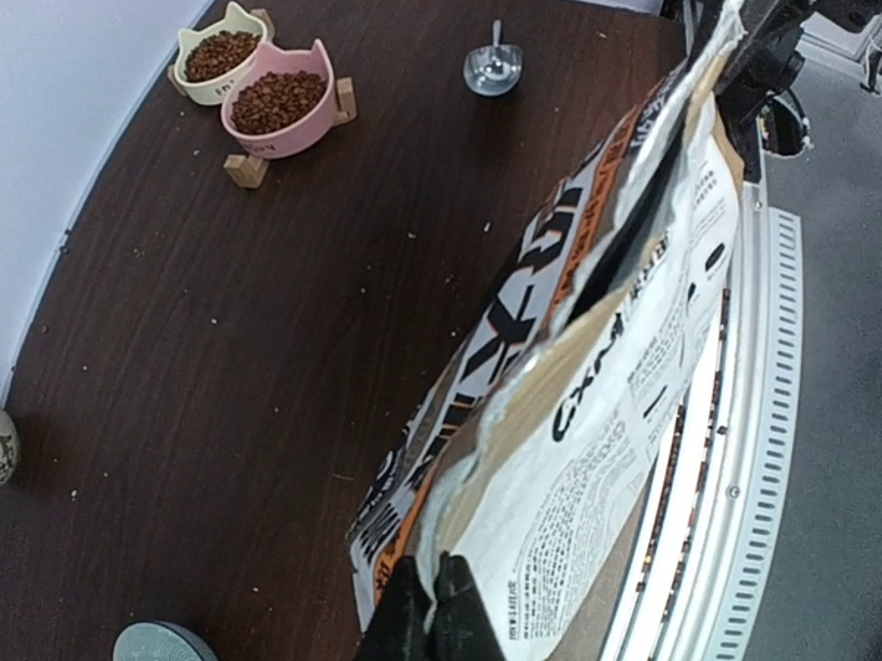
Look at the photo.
Relative to the gripper, how far over to the left or right is the pale round bowl at (x=144, y=639)?
Options: left by 23.9 cm | right by 23.9 cm
left by 23.9 cm

What is the vertical displacement of the pale round bowl at (x=144, y=639) from the gripper axis in the end effector's frame?
Options: down by 28.6 cm | up by 28.6 cm
down by 28.6 cm

Along the approach axis, how far is the pale round bowl at (x=144, y=639) ahead of the jaws?
Options: 5.0 cm | 2.3 cm | 10.9 cm | 1.1 cm
10.9 cm

